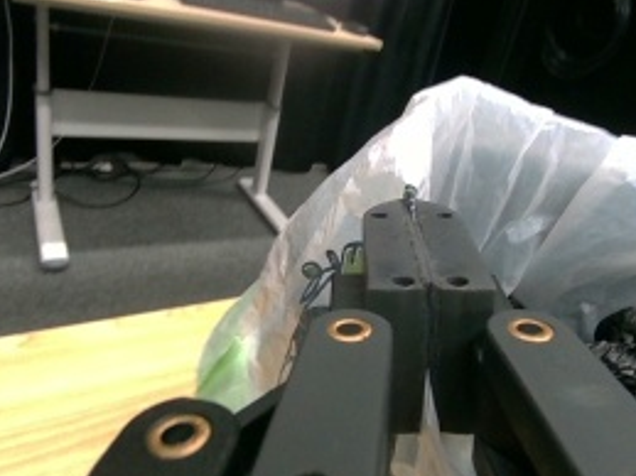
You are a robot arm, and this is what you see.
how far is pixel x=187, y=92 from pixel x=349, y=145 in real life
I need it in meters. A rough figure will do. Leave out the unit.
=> 0.8
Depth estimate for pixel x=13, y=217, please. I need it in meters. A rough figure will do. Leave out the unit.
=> 1.7
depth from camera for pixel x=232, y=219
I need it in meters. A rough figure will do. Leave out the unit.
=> 1.9
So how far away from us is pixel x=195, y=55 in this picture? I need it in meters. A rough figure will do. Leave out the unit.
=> 1.8
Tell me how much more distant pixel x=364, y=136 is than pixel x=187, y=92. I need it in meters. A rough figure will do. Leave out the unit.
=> 0.5
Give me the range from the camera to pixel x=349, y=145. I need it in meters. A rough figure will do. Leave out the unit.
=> 2.4
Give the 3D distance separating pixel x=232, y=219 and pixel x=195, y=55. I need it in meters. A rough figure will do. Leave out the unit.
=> 0.6
